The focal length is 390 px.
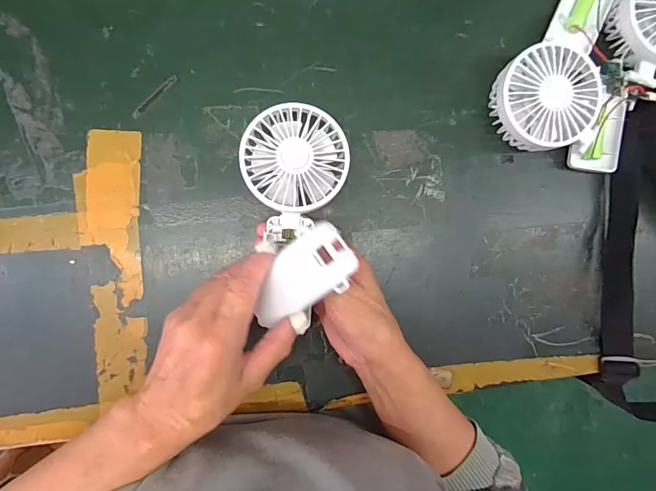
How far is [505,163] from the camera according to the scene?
37.7 centimetres

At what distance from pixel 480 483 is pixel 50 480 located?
12.63 inches

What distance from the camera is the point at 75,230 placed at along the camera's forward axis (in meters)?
0.343

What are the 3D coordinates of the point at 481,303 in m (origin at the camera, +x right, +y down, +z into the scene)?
(0.148, 0.056, 0.378)

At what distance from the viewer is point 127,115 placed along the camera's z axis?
1.132 ft

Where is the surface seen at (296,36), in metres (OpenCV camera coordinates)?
(-0.028, -0.190, 0.356)

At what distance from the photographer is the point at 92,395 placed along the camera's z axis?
34.9 centimetres

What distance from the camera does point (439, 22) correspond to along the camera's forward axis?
14.43 inches

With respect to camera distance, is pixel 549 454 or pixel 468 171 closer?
pixel 468 171

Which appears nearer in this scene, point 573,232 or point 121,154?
point 121,154

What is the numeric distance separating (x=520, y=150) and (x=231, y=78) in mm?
277

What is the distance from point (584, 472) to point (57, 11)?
155.0 cm

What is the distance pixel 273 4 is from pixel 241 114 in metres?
0.101

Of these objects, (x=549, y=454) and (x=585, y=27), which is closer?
(x=585, y=27)

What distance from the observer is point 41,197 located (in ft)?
1.118

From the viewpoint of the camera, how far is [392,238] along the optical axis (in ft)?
1.218

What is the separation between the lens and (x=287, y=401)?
0.366 meters

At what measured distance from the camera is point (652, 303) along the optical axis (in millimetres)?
395

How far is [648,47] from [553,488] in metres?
1.244

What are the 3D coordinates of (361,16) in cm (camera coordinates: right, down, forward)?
(3.1, -21.0, 36.0)

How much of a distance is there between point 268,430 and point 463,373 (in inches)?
7.60
